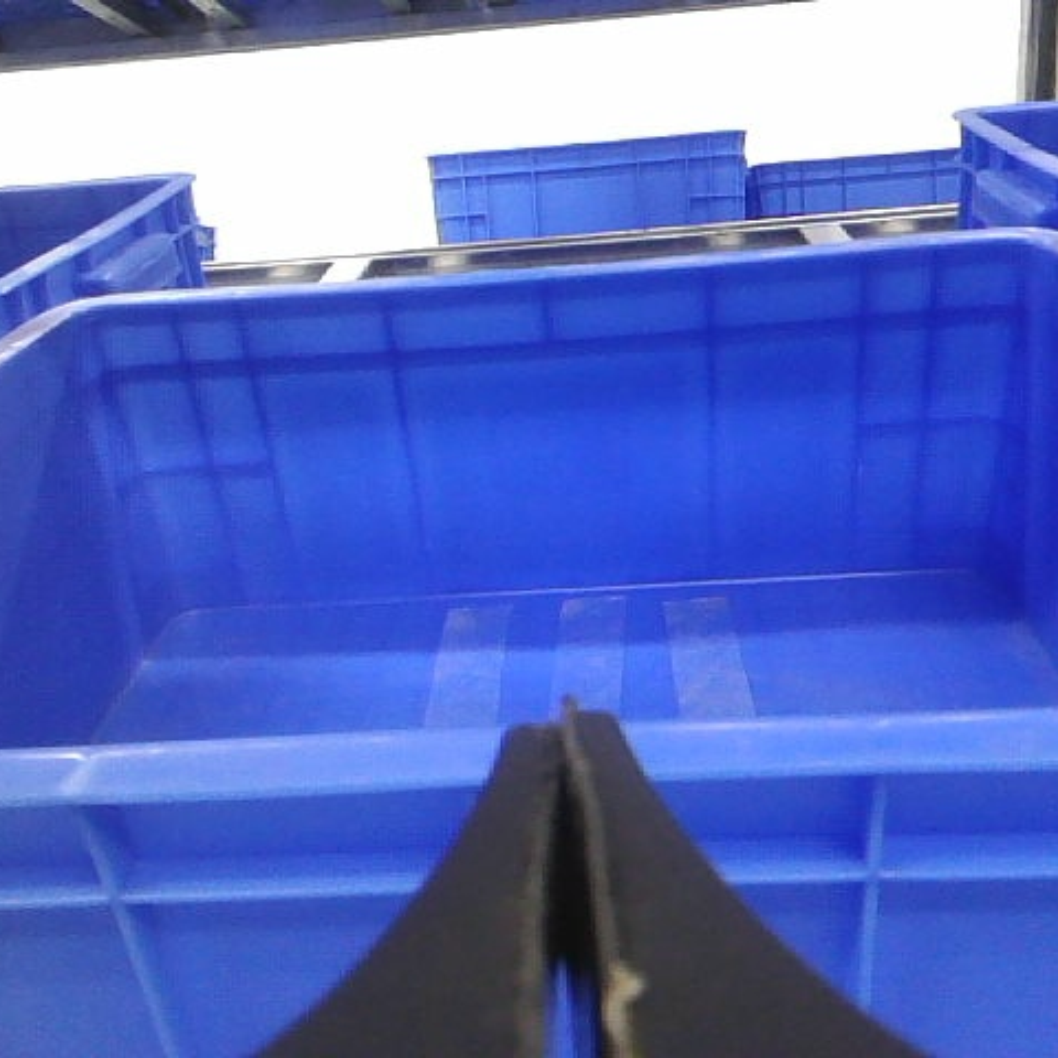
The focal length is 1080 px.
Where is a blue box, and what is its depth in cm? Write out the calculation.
Position in the image: (664, 181)
Endpoints: (435, 201), (743, 175)
Size in pixels = √((743 − 435)² + (201 − 175)²) = 309 px
Actual size ≈ 42.6 cm
Distance = focal length × actual size / size in pixels = 1080 × 42.6 / 309 = 148.9 cm
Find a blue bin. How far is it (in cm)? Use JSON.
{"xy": [219, 571], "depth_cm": 53.3}
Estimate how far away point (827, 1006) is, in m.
0.07
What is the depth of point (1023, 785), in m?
0.19
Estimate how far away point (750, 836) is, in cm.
19.5
